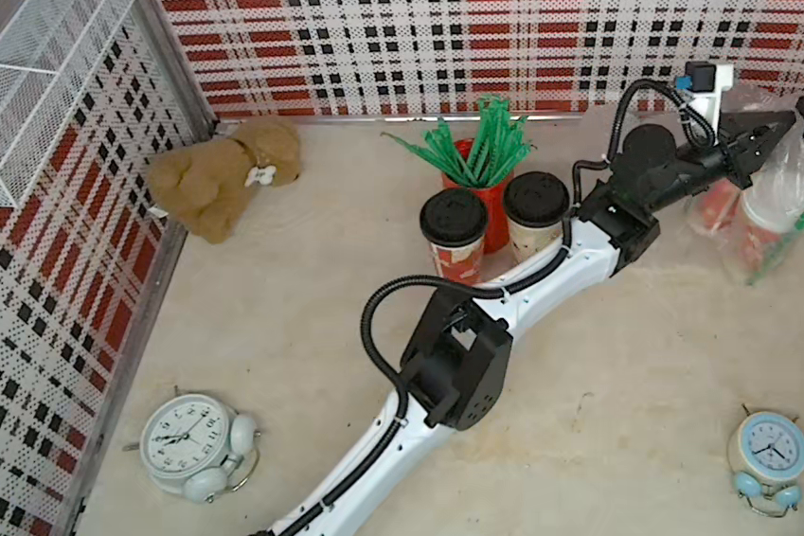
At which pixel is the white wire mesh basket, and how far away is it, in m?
(0, 130), 0.708 m
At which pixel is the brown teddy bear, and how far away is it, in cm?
(207, 186), 99.3 cm
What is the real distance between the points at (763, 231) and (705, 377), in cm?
22.3
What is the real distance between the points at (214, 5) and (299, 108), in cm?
23.8
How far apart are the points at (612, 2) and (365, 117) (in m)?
0.490
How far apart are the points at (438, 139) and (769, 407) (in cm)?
55.0
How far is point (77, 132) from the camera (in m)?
0.923
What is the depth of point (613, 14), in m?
1.125
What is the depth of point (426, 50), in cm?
117.0
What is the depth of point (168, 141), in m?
1.169
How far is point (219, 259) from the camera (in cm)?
105.3
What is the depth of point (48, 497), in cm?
85.3
